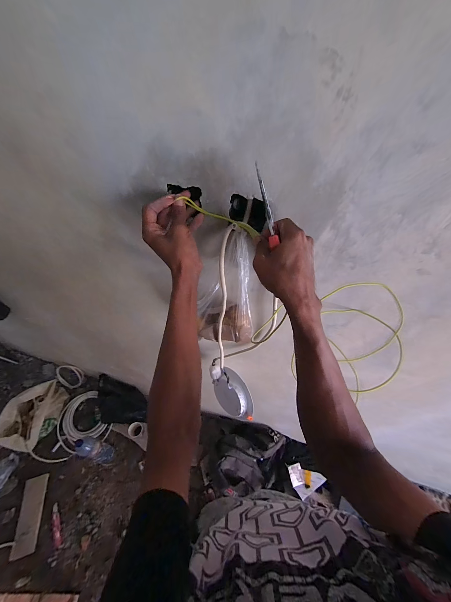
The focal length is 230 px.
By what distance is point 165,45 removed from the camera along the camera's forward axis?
24.5cm

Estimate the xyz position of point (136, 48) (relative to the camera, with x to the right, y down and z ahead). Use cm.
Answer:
(-10.0, -28.4, 25.4)

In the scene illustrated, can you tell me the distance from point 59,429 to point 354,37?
70.17 inches

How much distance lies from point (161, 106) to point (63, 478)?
1.627 metres

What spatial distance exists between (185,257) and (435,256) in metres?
0.356

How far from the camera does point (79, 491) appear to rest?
113.6 centimetres

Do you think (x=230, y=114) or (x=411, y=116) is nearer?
(x=411, y=116)

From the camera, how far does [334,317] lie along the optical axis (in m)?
0.474

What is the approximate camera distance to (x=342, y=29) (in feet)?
0.658

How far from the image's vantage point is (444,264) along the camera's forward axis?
319 mm

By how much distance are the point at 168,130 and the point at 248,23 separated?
0.138 meters

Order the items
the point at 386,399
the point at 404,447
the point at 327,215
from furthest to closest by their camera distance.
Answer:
1. the point at 404,447
2. the point at 386,399
3. the point at 327,215

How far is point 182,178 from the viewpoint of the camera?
0.345 m

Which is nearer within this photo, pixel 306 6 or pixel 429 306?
pixel 306 6

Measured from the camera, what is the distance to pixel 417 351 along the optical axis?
45.5cm

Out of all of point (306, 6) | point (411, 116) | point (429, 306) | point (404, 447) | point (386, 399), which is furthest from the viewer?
point (404, 447)

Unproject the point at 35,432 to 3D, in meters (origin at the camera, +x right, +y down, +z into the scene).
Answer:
(-1.013, 0.699, 1.200)

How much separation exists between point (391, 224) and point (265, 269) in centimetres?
18.4

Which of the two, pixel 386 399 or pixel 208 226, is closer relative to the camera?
pixel 208 226

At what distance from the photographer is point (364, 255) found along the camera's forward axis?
0.351m

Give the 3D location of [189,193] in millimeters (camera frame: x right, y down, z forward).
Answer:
(-58, -172, 362)

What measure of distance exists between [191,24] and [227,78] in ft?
0.177

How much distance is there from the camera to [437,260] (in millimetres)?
319
